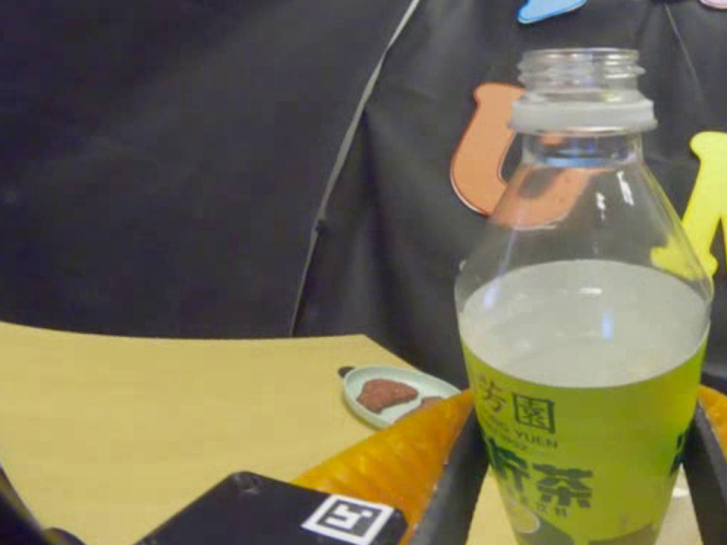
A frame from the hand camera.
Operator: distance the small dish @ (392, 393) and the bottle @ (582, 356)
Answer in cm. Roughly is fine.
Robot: 68 cm
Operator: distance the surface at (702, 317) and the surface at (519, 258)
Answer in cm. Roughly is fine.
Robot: 5 cm
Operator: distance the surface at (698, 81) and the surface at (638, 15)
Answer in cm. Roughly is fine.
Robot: 23 cm
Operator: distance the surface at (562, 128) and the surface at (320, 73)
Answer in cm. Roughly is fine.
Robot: 103 cm
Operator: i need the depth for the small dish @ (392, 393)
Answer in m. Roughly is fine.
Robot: 0.74 m
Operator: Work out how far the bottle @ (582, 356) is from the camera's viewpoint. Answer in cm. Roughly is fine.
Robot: 9 cm
